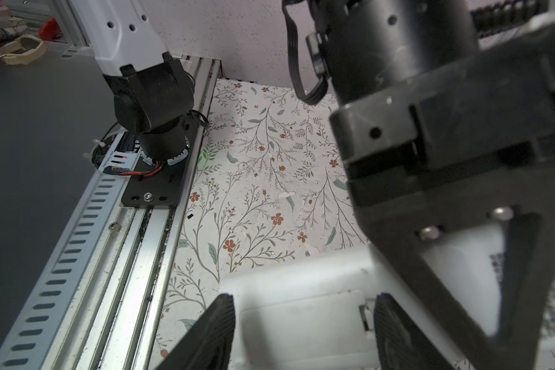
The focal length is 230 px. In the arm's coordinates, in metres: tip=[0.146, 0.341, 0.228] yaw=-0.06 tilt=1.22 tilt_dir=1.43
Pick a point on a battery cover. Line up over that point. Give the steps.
Battery cover: at (297, 318)
Where the gripper would land: (298, 312)
Gap right in the picture ≈ 0.000 m
Gap up in the picture ≈ -0.002 m
Picture right, in the arm's axes = (cos(yaw), sin(yaw)) = (cos(-0.06), sin(-0.06)) = (0.998, -0.060)
Picture up, in the arm's axes = (-sin(yaw), cos(yaw)) = (0.060, 0.998)
Move = gap right × picture right + gap up × picture up = 0.000 × (0.998, -0.060) + (-0.002) × (0.060, 0.998) = (0.000, -0.002) m
New position = tip + move = (0.146, 0.341) + (0.000, -0.002) = (0.146, 0.339) m
Length of the move = √(0.000² + (-0.002)²) = 0.002 m
Lined up to begin with (within 0.02 m)? 0.002 < 0.02, so yes
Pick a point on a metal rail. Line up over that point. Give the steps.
Metal rail: at (126, 261)
Where the gripper would land: (298, 312)
Gap right in the picture ≈ -0.176 m
Gap up in the picture ≈ 0.092 m
Picture right, in the arm's axes = (cos(yaw), sin(yaw)) = (cos(-0.06), sin(-0.06)) = (0.998, -0.060)
Picture up, in the arm's axes = (-sin(yaw), cos(yaw)) = (0.060, 0.998)
Move = gap right × picture right + gap up × picture up = -0.176 × (0.998, -0.060) + 0.092 × (0.060, 0.998) = (-0.170, 0.102) m
New position = tip + move = (0.146, 0.341) + (-0.170, 0.102) = (-0.024, 0.443) m
Length of the move = √((-0.170)² + 0.102²) = 0.198 m
Lined up to begin with (within 0.02 m)? 0.198 ≥ 0.02, so no
